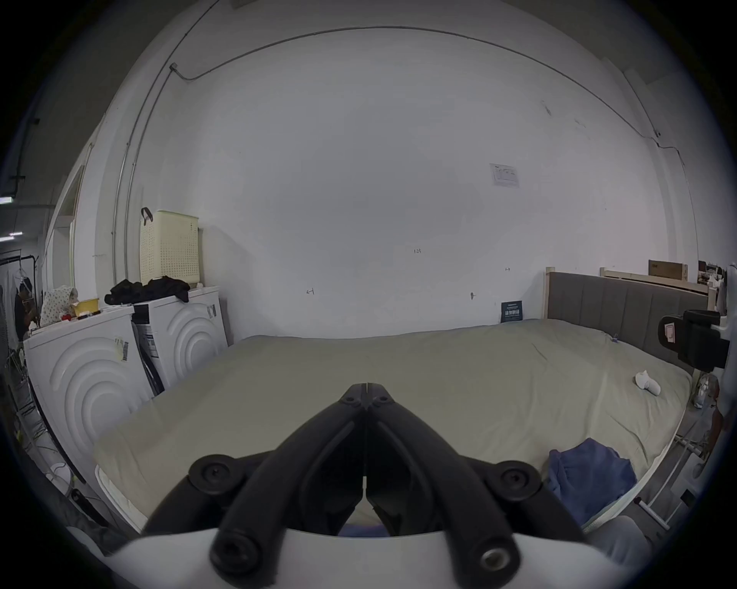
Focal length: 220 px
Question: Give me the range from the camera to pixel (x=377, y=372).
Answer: Roughly 76.4 cm from the viewpoint.

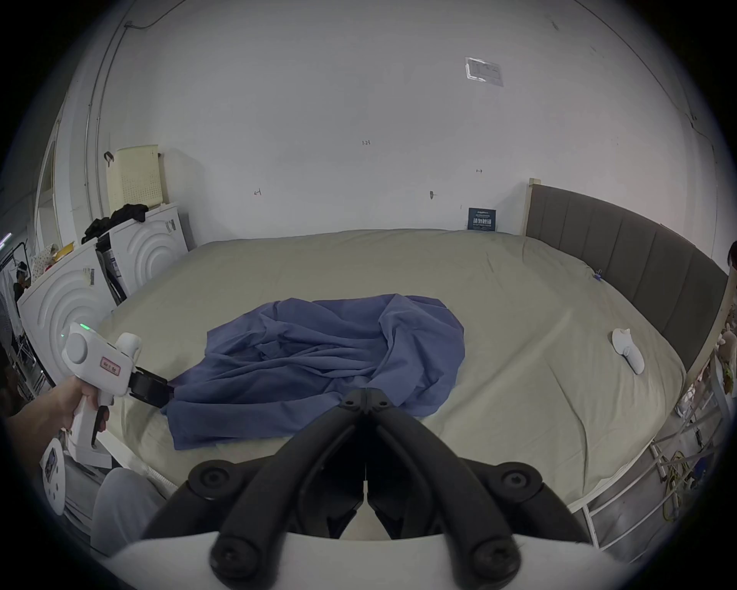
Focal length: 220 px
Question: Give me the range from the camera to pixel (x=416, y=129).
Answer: Roughly 88.8 cm from the viewpoint.

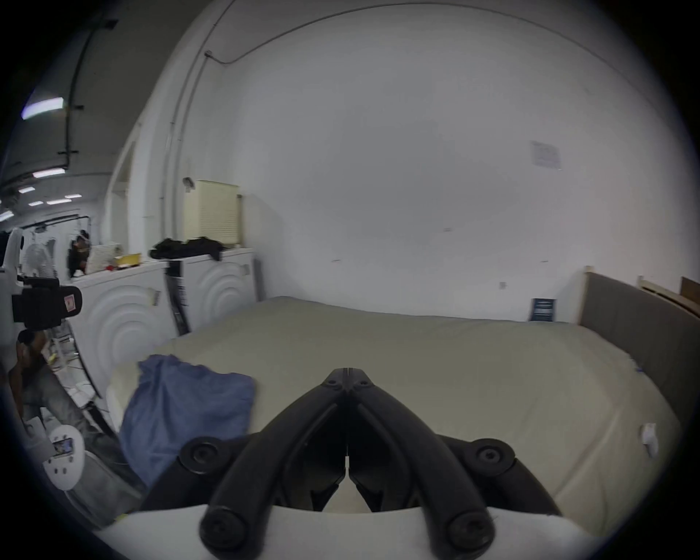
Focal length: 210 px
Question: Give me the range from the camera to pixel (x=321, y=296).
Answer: Roughly 134.8 cm from the viewpoint.

